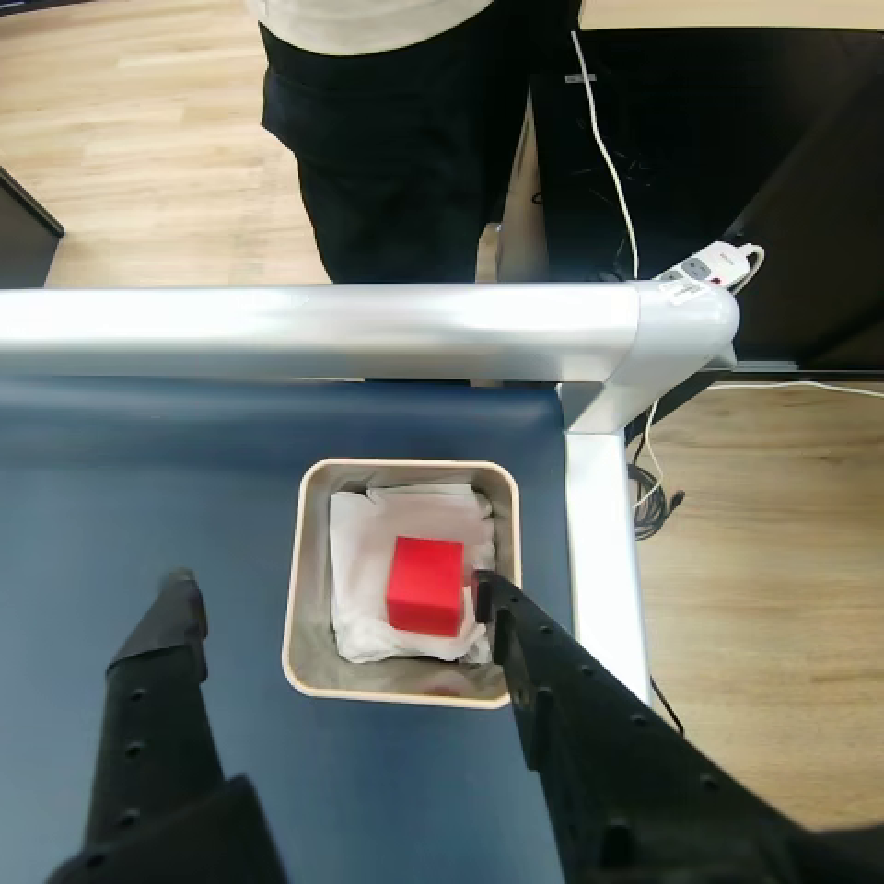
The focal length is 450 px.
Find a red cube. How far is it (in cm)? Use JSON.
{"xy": [428, 582], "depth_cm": 16.2}
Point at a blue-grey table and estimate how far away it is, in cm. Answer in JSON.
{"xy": [2, 555], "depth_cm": 24.4}
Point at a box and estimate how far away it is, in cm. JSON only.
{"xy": [304, 590], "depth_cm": 15.9}
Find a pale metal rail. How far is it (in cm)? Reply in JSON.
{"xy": [223, 332], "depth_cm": 16.4}
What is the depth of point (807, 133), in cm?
48.0
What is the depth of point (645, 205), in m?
0.641
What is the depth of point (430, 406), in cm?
24.9
